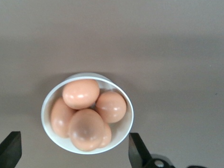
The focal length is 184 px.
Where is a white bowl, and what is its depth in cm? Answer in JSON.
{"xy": [118, 132], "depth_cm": 25.2}
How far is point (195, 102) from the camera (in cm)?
28.1
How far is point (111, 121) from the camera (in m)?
0.24
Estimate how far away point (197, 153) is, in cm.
31.4
